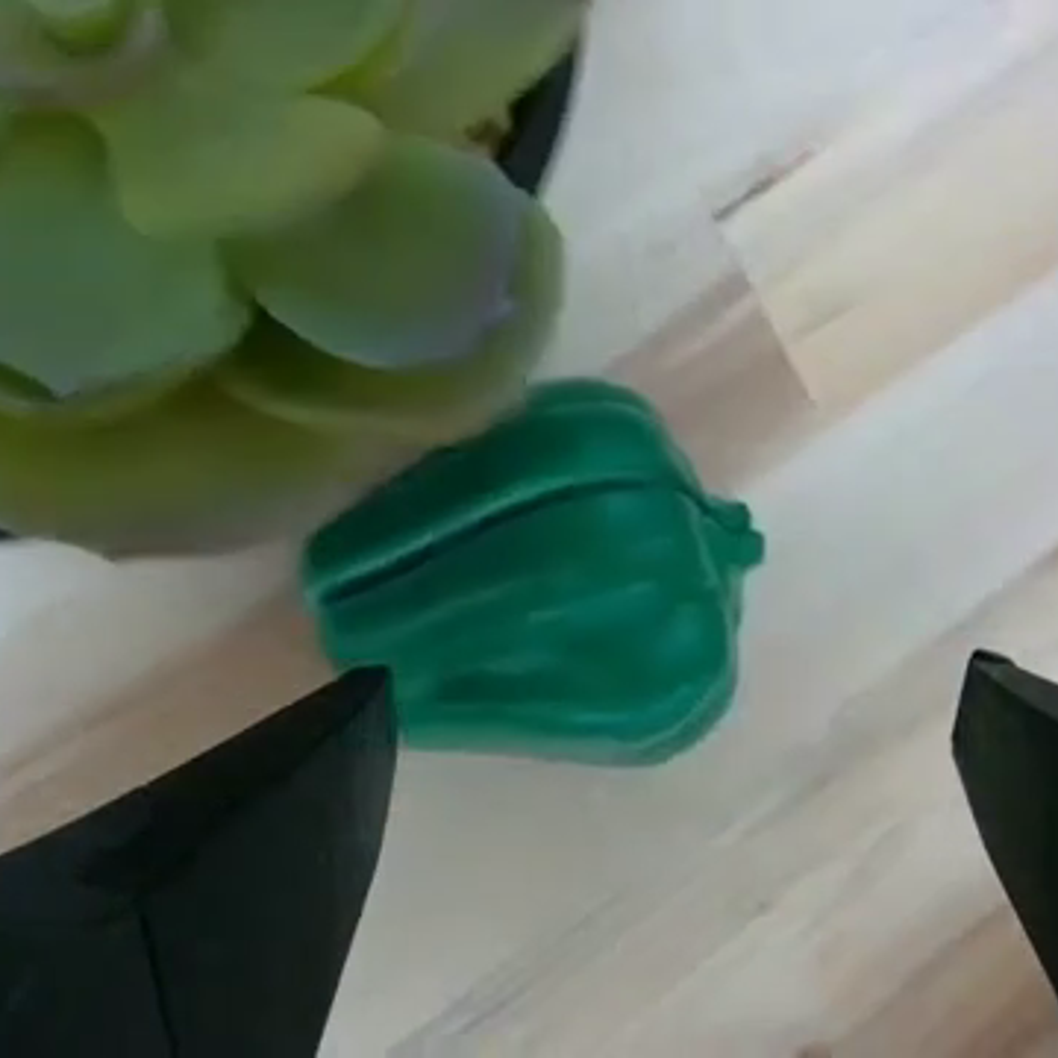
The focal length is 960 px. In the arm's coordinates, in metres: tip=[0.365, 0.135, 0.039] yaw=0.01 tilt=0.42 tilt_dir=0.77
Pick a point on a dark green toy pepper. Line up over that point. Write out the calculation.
Dark green toy pepper: pixel (527, 577)
Where the gripper would land: (650, 693)
Error right in the picture ≈ -0.015 m
Error up in the picture ≈ 0.014 m
Picture right, in the arm's axes = (cos(yaw), sin(yaw)) = (cos(0.01), sin(0.01)) = (1.000, 0.010)
Picture up, in the arm's axes = (-sin(yaw), cos(yaw)) = (-0.010, 1.000)
Move = error right × picture right + error up × picture up = -0.015 × (1.000, 0.010) + 0.014 × (-0.010, 1.000) = (-0.015, 0.014) m
Goal = tip + move = (0.365, 0.135) + (-0.015, 0.014) = (0.350, 0.149) m
Length of the move = √((-0.015)² + 0.014²) = 0.021 m
Lined up before the move (within 0.02 m)? 0.021 ≥ 0.02, so no
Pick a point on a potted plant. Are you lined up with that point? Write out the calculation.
Potted plant: pixel (104, 239)
Where the gripper would land: (650, 693)
Error right in the picture ≈ -0.053 m
Error up in the picture ≈ 0.042 m
Picture right, in the arm's axes = (cos(yaw), sin(yaw)) = (cos(0.01), sin(0.01)) = (1.000, 0.010)
Picture up, in the arm's axes = (-sin(yaw), cos(yaw)) = (-0.010, 1.000)
Move = error right × picture right + error up × picture up = -0.053 × (1.000, 0.010) + 0.042 × (-0.010, 1.000) = (-0.053, 0.041) m
Goal = tip + move = (0.365, 0.135) + (-0.053, 0.041) = (0.312, 0.176) m
Length of the move = √((-0.053)² + 0.041²) = 0.067 m
Lined up (within 0.02 m)? 0.067 ≥ 0.02, so no
